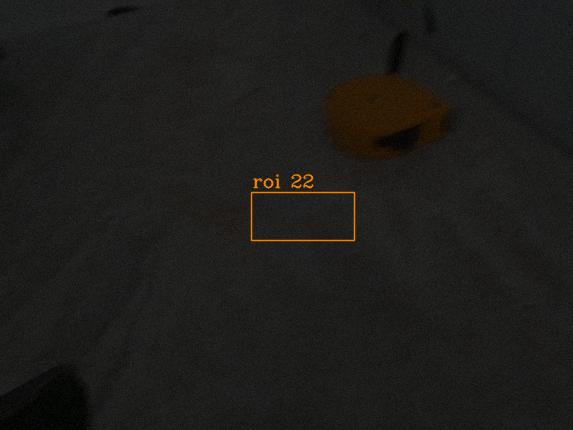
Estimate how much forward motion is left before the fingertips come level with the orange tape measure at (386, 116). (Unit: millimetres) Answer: approx. 191 mm
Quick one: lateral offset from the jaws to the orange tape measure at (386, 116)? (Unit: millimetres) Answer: right by 29 mm
